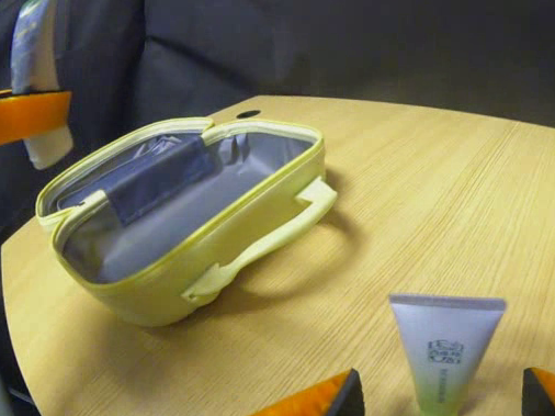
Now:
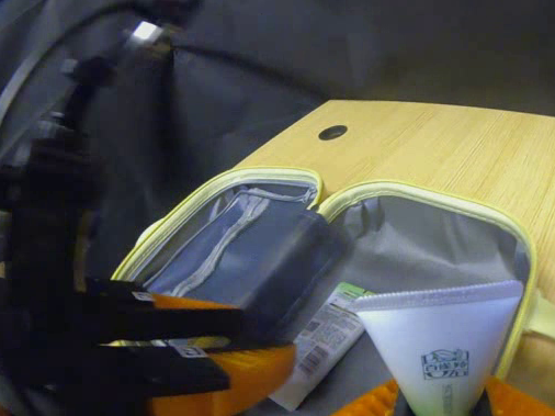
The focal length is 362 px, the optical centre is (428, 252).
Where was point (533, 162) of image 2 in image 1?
[378, 132]
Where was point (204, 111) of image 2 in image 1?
[160, 95]
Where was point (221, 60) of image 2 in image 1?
[181, 53]
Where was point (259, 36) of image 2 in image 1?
[213, 36]
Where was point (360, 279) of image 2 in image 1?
[208, 191]
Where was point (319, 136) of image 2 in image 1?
[236, 117]
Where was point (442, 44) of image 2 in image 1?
[338, 46]
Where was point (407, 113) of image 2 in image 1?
[306, 103]
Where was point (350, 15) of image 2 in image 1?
[277, 22]
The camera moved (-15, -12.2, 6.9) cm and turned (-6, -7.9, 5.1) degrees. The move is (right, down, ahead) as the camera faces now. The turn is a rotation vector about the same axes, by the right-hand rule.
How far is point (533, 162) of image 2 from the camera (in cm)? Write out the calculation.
In image 1: (378, 132)
Lens distortion: too large to triangulate
Depth by eye ≈ 41.0 cm
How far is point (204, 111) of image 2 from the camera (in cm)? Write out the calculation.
In image 1: (160, 95)
Lens distortion: too large to triangulate
Depth by eye ≈ 66.9 cm
